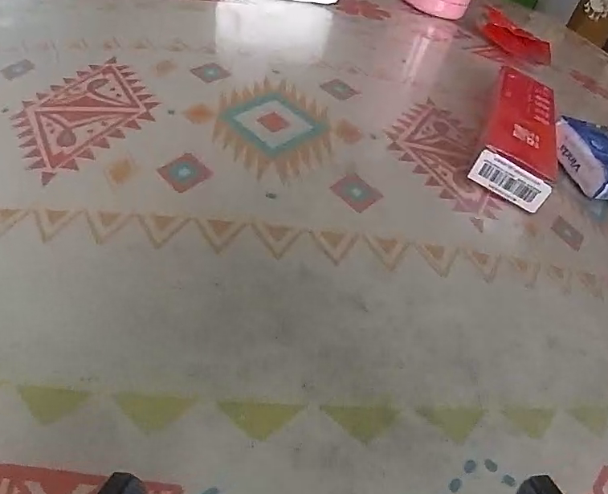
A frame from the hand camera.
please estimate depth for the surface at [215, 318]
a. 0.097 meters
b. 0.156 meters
b. 0.156 meters
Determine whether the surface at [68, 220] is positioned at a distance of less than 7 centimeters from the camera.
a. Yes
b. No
b. No
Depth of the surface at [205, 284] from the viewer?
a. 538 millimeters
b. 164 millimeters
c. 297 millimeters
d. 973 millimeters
b. 164 millimeters
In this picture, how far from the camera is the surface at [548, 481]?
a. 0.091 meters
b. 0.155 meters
a. 0.091 meters
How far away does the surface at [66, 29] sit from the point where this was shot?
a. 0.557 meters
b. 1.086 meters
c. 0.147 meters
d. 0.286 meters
d. 0.286 meters
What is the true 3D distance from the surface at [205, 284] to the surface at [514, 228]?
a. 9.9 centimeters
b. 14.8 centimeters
b. 14.8 centimeters
